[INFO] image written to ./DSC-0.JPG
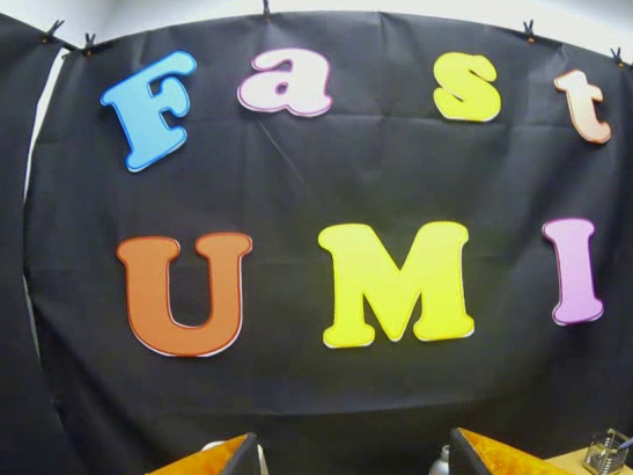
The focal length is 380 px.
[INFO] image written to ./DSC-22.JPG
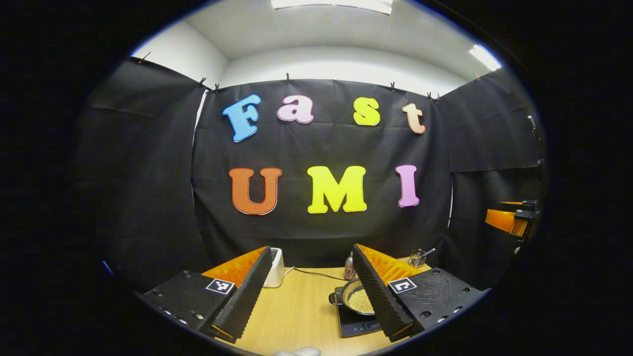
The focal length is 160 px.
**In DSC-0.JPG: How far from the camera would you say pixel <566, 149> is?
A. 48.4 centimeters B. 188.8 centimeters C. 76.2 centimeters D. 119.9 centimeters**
C

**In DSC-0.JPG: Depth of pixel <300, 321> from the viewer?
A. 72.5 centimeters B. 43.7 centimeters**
A

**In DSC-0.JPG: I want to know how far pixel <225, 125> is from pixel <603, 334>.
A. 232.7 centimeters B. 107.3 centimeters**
B

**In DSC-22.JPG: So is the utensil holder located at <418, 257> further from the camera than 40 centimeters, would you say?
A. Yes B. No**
A

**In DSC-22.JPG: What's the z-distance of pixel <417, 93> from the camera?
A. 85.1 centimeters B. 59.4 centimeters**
A

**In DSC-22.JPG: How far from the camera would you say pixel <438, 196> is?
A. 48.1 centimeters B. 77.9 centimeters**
B

